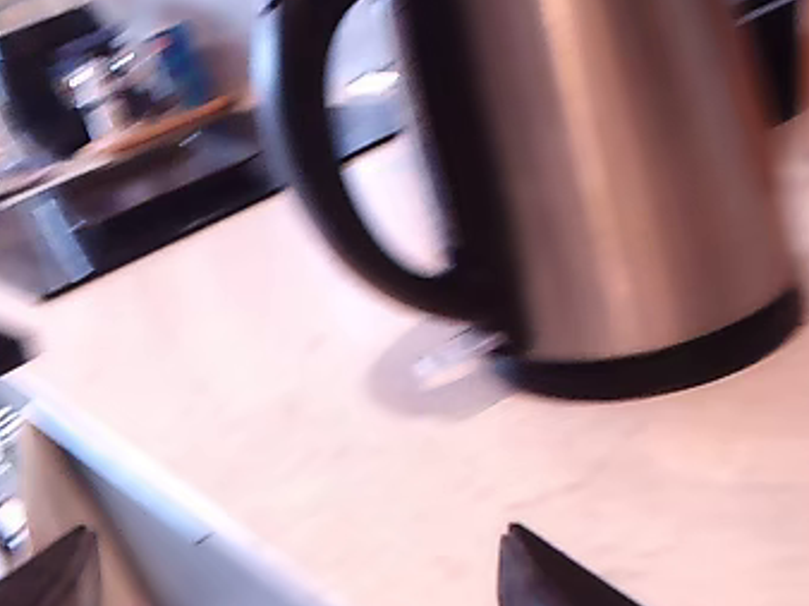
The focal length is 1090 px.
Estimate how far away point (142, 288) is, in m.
0.923
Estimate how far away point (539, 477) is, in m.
0.440
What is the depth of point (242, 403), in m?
0.614
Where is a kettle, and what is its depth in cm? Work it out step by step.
Location: (578, 87)
Opposite edges: (303, 200), (748, 31)
Span in the image = √((748 - 303)² + (200 - 31)²) = 476 px
Actual span ≈ 20.4 cm
Distance = focal length × actual span / span in the image = 1090 × 20.4 / 476 = 46.7 cm
